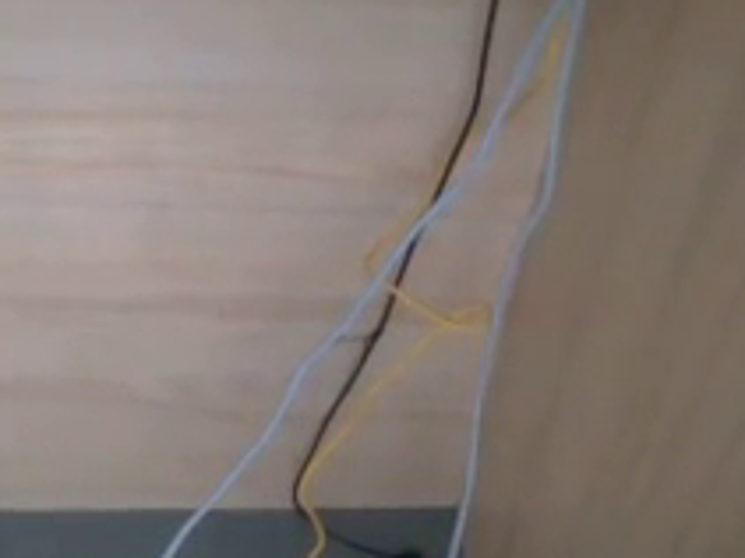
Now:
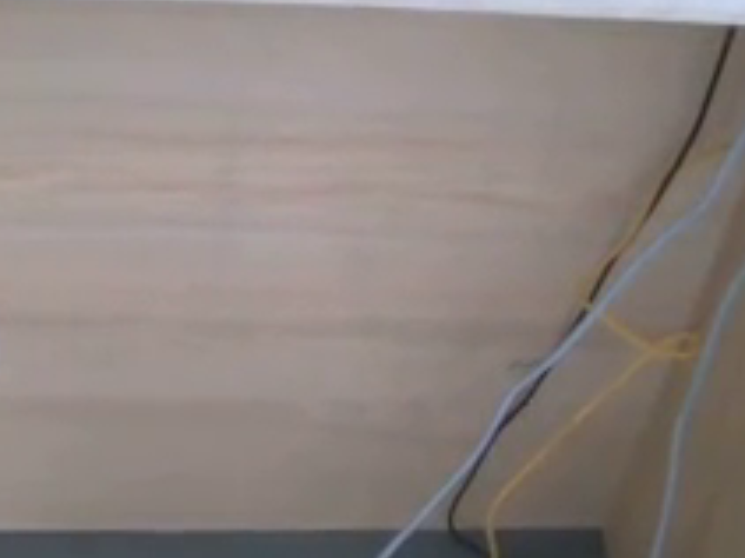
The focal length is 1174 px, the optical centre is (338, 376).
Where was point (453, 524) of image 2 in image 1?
[297, 502]
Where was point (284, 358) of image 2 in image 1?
[103, 333]
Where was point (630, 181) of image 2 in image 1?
[420, 152]
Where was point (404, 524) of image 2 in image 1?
[253, 503]
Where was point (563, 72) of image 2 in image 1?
[334, 41]
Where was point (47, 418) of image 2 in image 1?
out of view
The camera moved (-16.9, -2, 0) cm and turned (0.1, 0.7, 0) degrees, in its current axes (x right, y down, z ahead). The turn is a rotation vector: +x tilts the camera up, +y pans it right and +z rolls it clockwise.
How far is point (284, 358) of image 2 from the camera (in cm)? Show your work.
Match in image 1: (103, 333)
Lens distortion: small
Corrected for the turn = (103, 333) rotated by (-0.1, -0.7, 0) degrees = (88, 335)
Shift in x = 88 - 284 = -196 px
Pixels from centre = 88 - 338 = -250 px
Depth = (focal length * move right - pixels from centre * move ahead) / shift = (1174 * (-16.9) - (-250) * 0) / (-196) = (-19840.6 - 0) / (-196) = -19840.6 / (-196) = 101.2 cm
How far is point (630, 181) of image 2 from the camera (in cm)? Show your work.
Match in image 1: (420, 152)
Lens distortion: small
Corrected for the turn = (420, 152) rotated by (-0.1, -0.7, 0) degrees = (406, 154)
Shift in x = 406 - 630 = -224 px
Pixels from centre = 406 - 338 = 68 px
Depth = (focal length * move right - pixels from centre * move ahead) / shift = (1174 * (-16.9) - 68 * 0) / (-224) = (-19840.6 - 0) / (-224) = -19840.6 / (-224) = 88.6 cm
